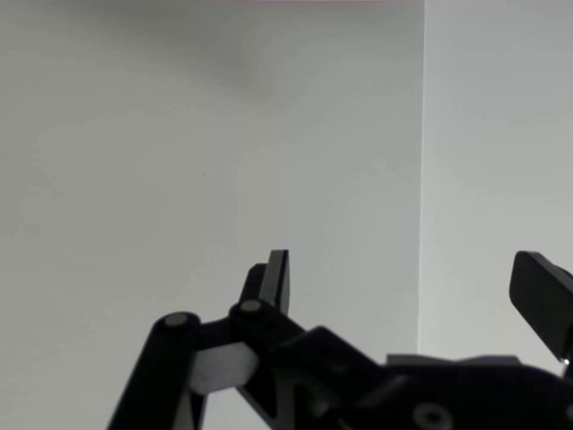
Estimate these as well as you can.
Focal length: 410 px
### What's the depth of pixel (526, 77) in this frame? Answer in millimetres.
398 mm

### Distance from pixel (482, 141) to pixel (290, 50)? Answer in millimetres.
209 mm

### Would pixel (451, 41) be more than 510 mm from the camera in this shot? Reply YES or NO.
NO

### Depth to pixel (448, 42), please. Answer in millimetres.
390 mm

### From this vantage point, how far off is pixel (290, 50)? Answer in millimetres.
368 mm

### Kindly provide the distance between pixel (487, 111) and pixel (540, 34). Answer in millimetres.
110 mm

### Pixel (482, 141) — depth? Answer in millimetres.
397 mm

